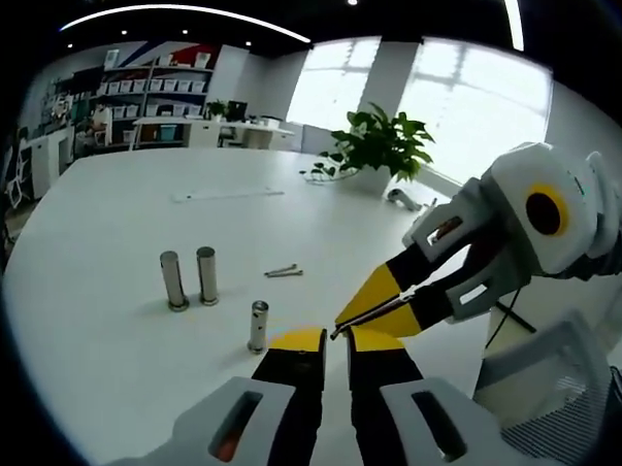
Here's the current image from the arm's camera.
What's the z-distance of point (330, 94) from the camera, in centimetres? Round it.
330 cm
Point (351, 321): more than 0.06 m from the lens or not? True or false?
true
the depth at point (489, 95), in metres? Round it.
1.47 m
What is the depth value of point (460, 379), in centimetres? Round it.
17 cm
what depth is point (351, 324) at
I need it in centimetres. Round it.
12 cm
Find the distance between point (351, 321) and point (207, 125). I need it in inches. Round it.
116 in
